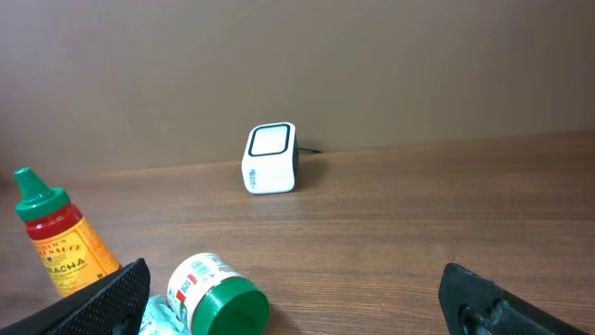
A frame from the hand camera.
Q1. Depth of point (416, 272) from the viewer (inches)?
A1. 12 in

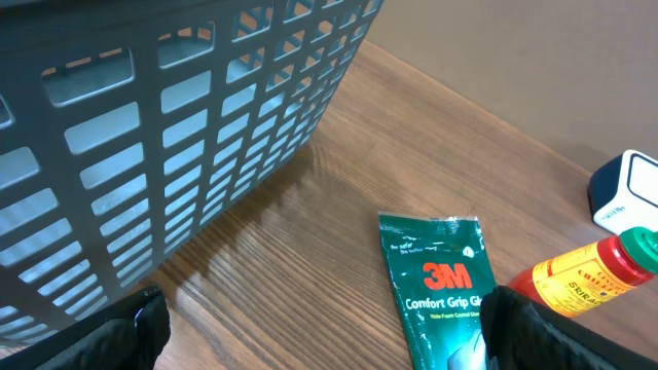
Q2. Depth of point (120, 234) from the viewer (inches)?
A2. 7 in

